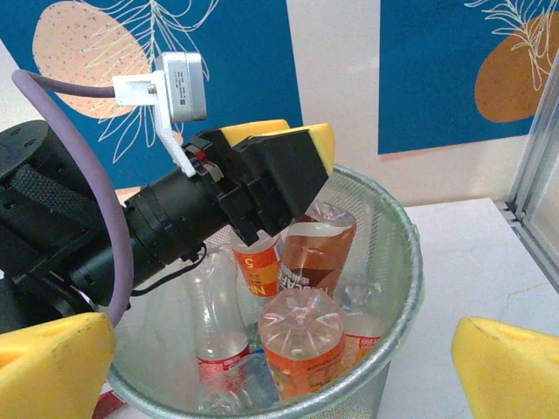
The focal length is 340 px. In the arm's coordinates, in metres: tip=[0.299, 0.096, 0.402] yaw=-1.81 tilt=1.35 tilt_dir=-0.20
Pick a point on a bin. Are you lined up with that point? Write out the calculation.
Bin: at (154, 373)
Where the gripper would land, going straight down: below the picture
Gap right in the picture ≈ -0.139 m
Gap up in the picture ≈ 0.079 m
Picture right, in the arm's axes = (cos(yaw), sin(yaw)) = (cos(-1.81), sin(-1.81)) = (-0.237, -0.972)
Picture up, in the arm's axes = (-sin(yaw), cos(yaw)) = (0.972, -0.237)
Move = gap right × picture right + gap up × picture up = -0.139 × (-0.237, -0.972) + 0.079 × (0.972, -0.237) = (0.110, 0.116) m
Target = tip + move = (0.299, 0.096) + (0.110, 0.116) = (0.409, 0.212) m
Distance to move = √(0.110² + 0.116²) = 0.160 m
Lined up (within 0.02 m)? 0.160 ≥ 0.02, so no
